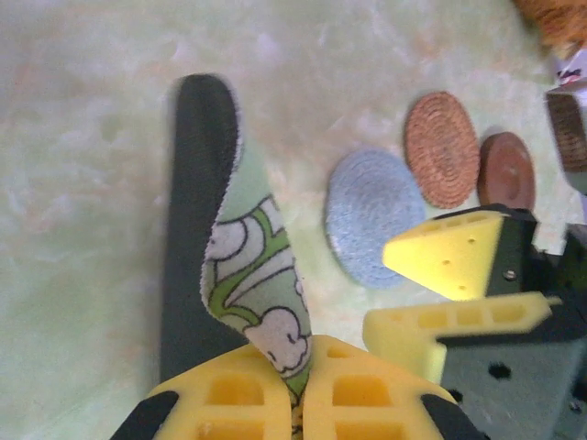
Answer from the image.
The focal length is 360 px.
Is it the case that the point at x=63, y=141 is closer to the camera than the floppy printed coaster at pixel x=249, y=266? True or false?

false

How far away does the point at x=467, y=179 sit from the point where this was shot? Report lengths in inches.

Looks like 13.8 in.

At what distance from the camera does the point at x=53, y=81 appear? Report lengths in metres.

Roughly 0.167 m.

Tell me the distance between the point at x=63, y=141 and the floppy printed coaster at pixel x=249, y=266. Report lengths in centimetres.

Around 15.4 cm, point to point.

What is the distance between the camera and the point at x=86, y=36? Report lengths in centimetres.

It's about 17.5 cm away.

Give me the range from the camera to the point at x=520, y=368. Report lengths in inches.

4.0 in or so.

